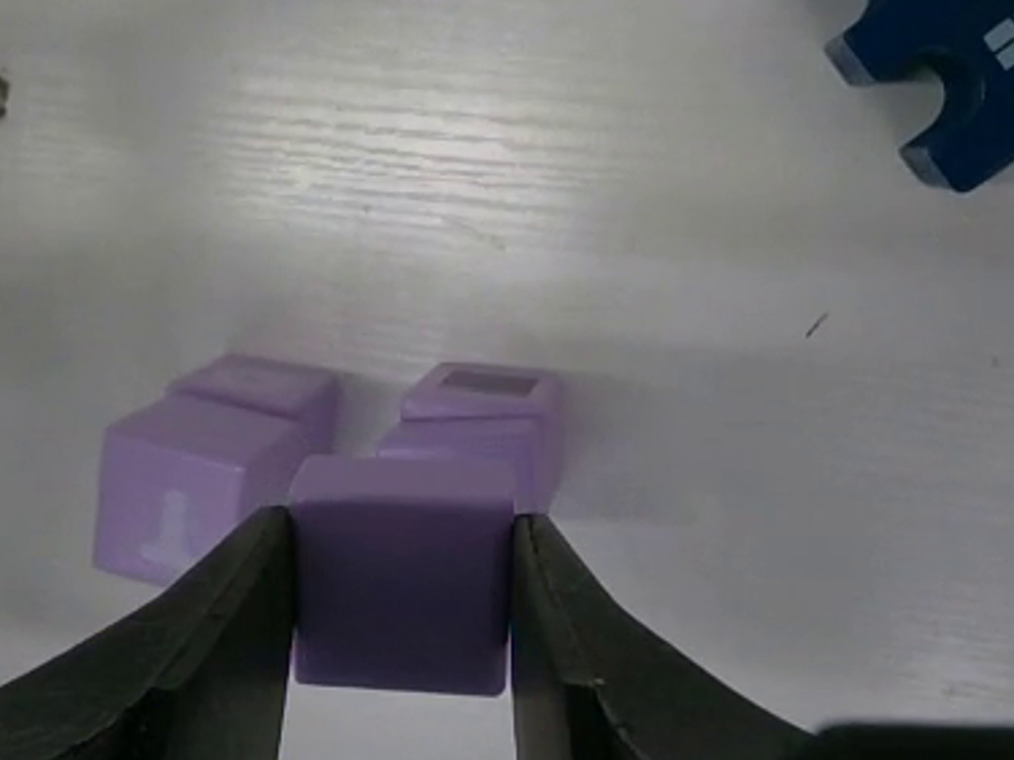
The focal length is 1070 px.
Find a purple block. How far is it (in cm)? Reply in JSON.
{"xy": [404, 542], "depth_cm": 14.1}
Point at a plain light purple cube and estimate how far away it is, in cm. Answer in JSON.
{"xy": [187, 466], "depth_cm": 19.4}
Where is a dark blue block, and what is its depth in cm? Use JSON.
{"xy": [963, 6], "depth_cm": 17.6}
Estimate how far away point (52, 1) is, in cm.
24.2
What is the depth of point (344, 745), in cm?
27.1
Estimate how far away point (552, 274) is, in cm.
23.1
